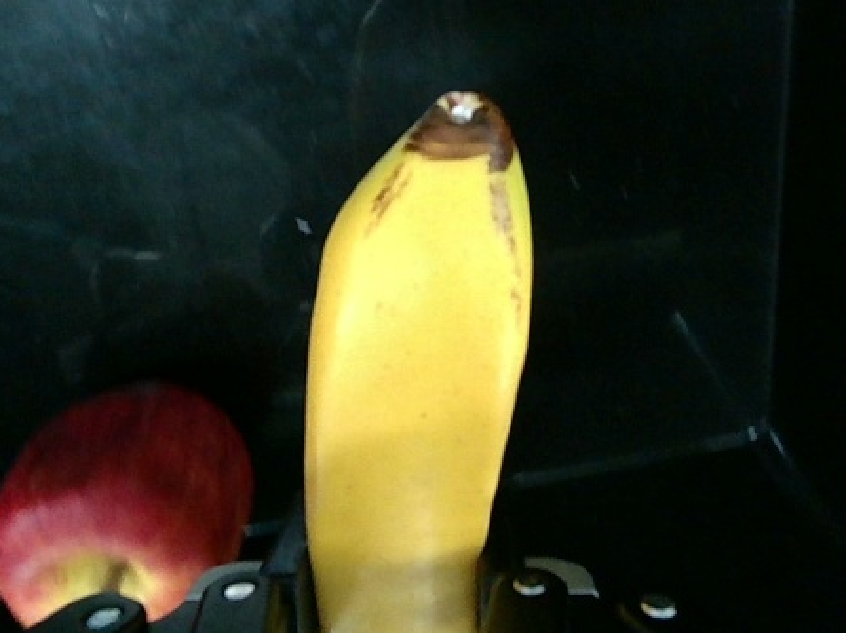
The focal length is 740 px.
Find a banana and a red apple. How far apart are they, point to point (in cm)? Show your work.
Banana: at (417, 396), depth ≈ 11.1 cm
Red apple: at (116, 502), depth ≈ 19.3 cm
Gap across the image ≈ 9.4 cm
Depth gap = 19.3 − 11.1 = 8.2 cm
Total distance = √(gap across the image² + depth gap²) = √(9.4² + 8.2²) = 12.5 cm
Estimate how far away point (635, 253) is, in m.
0.244
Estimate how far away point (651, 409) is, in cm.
27.5
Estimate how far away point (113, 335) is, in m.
0.237
